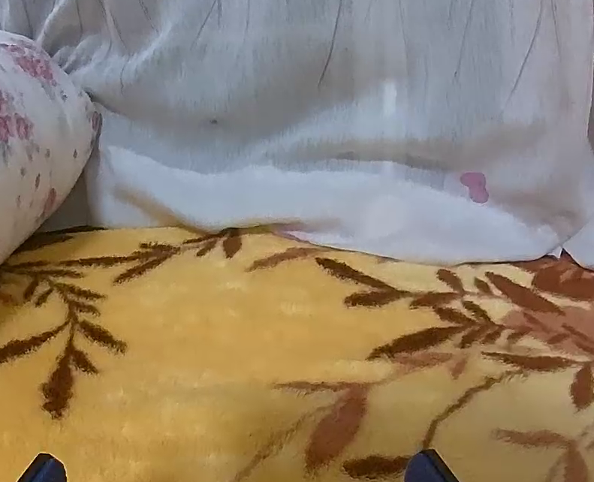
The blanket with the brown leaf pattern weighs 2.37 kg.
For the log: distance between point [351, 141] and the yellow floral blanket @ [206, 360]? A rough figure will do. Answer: 255 mm or so.
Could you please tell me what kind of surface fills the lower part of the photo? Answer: A soft, fuzzy blanket
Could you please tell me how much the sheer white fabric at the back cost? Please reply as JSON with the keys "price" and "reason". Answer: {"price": null, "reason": "The price cannot be determined from the photo."}
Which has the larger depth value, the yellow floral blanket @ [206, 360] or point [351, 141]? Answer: Point [351, 141] is further.
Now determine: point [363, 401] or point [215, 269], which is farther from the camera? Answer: That's point [215, 269].
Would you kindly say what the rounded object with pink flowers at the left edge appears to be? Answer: A floral pillow or cushion
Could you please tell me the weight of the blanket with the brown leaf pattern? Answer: The blanket with the brown leaf pattern weighs 2.37 kg.
